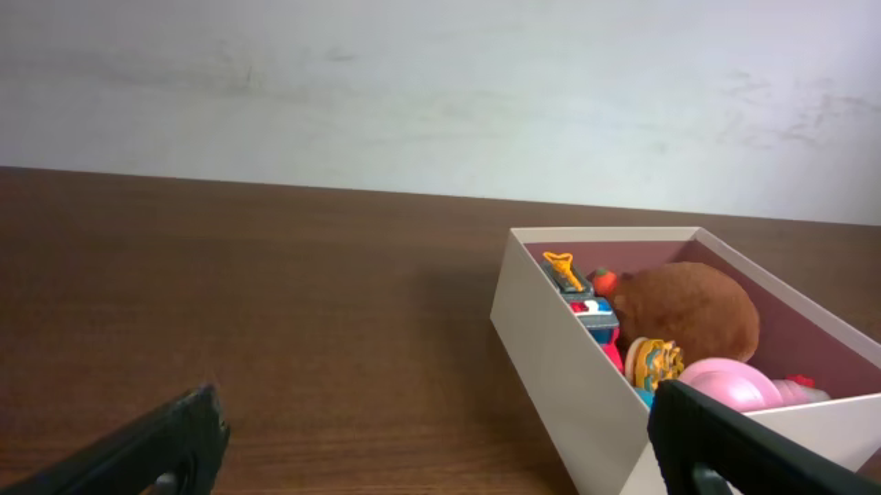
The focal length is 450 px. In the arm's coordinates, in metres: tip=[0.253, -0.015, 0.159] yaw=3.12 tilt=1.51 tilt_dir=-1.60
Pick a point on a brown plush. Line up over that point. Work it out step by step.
Brown plush: at (680, 303)
Where the gripper would land: below the image
Error right in the image ≈ 0.196 m
Error up in the image ≈ 0.205 m
Image right, in the arm's axes = (cos(yaw), sin(yaw)) = (cos(3.12), sin(3.12)) = (-1.000, 0.022)
Image up, in the arm's axes = (-sin(yaw), cos(yaw)) = (-0.022, -1.000)
Move = error right * image right + error up * image up = 0.196 * (-1.000, 0.022) + 0.205 * (-0.022, -1.000) = (-0.201, -0.201) m
Target = tip + move = (0.253, -0.015) + (-0.201, -0.201) = (0.052, -0.216) m
Length of the move = sqrt((-0.201)^2 + (-0.201)^2) = 0.284 m
Lined up before the move (within 0.02 m)? 0.284 >= 0.02, so no
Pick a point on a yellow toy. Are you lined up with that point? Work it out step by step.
Yellow toy: at (653, 365)
Where the gripper would land: below the image
Error right in the image ≈ 0.166 m
Error up in the image ≈ 0.164 m
Image right, in the arm's axes = (cos(yaw), sin(yaw)) = (cos(3.12), sin(3.12)) = (-1.000, 0.022)
Image up, in the arm's axes = (-sin(yaw), cos(yaw)) = (-0.022, -1.000)
Move = error right * image right + error up * image up = 0.166 * (-1.000, 0.022) + 0.164 * (-0.022, -1.000) = (-0.170, -0.160) m
Target = tip + move = (0.253, -0.015) + (-0.170, -0.160) = (0.083, -0.175) m
Length of the move = sqrt((-0.170)^2 + (-0.160)^2) = 0.233 m
Lined up (within 0.02 m)? 0.233 >= 0.02, so no
